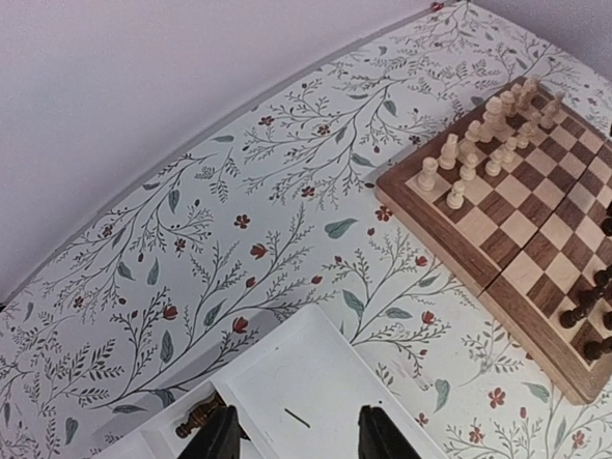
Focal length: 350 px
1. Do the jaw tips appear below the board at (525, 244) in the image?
Yes.
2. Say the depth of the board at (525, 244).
271 millimeters.
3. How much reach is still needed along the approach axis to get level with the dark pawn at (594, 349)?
Close to 91 millimeters.
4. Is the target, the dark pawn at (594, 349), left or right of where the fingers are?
Confirmed: right.
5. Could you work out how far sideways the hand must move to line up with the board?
From here, 202 millimeters to the right.
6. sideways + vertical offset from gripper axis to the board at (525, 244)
The alignment correction needed for the board at (525, 244) in the gripper frame is 202 millimeters to the right and 30 millimeters down.
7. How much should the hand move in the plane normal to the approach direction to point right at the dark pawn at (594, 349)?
You'd move 242 millimeters to the right and 81 millimeters down.
